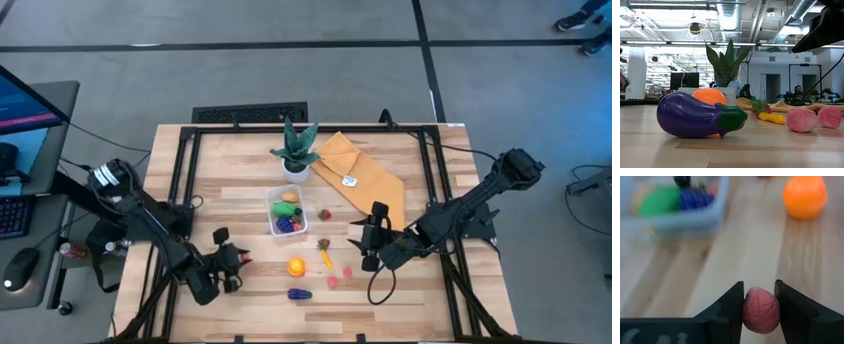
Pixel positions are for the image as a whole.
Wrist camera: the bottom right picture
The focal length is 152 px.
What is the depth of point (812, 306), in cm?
6.7
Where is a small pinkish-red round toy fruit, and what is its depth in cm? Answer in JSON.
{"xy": [760, 311], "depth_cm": 8.5}
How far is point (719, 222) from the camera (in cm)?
22.4
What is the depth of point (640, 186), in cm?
24.6
